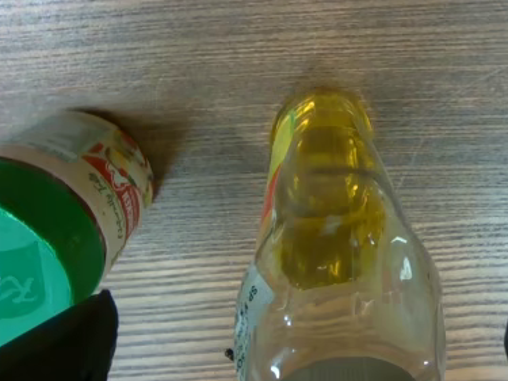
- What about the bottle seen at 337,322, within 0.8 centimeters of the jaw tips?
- No
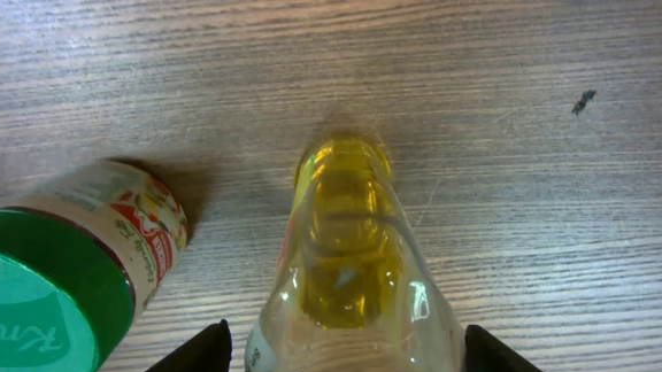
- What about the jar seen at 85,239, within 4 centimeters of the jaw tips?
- No
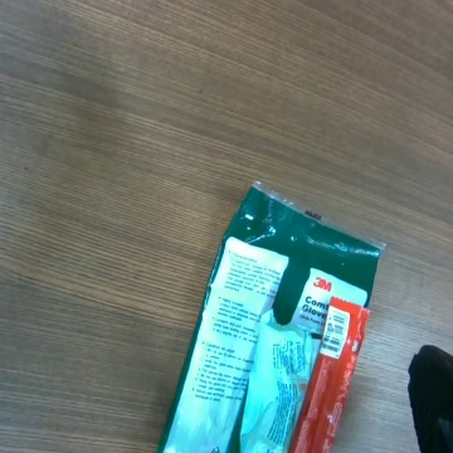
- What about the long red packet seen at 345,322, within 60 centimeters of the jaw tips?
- Yes
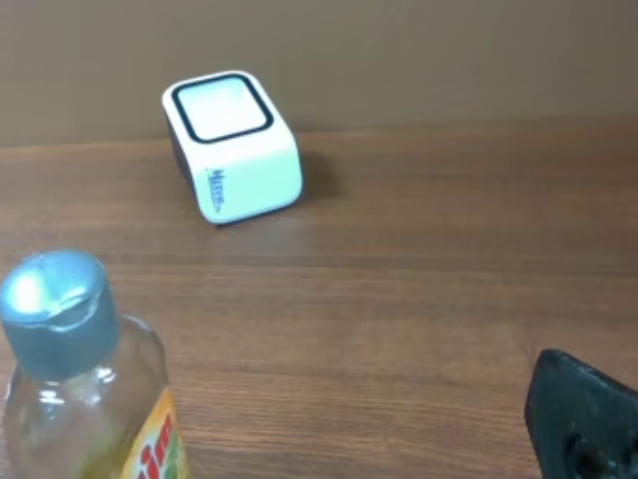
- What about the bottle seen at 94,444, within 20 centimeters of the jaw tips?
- Yes
